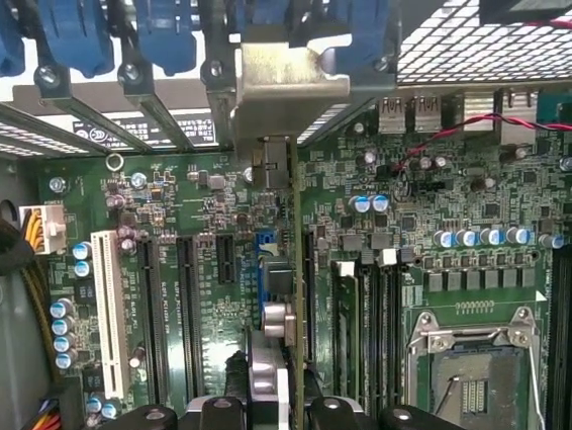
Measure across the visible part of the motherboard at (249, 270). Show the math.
Physical size ~ 27.5 cm
Edge pixels: (49, 256), (551, 293)
Size in pixels = sqrt((551 - 49)**2 + (293 - 256)**2) = 503 px
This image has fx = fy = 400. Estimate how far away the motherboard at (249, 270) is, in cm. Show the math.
Distance = focal length * physical size / size in pixels = 400 * 27.5 / 503 = 21.9 cm
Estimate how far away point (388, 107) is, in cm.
19.0
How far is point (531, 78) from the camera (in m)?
0.170
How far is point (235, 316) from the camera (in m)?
0.214
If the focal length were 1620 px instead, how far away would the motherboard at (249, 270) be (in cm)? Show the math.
Distance = focal length * physical size / size in pixels = 1620 * 27.5 / 503 = 88.6 cm
